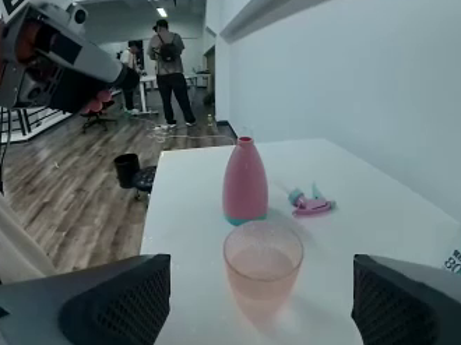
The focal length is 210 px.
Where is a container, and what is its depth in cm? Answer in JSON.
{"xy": [243, 182], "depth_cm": 33.6}
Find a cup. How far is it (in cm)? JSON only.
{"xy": [261, 268], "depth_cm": 23.4}
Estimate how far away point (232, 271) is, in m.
0.170
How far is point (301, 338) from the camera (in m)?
0.191
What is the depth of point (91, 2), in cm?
228.5
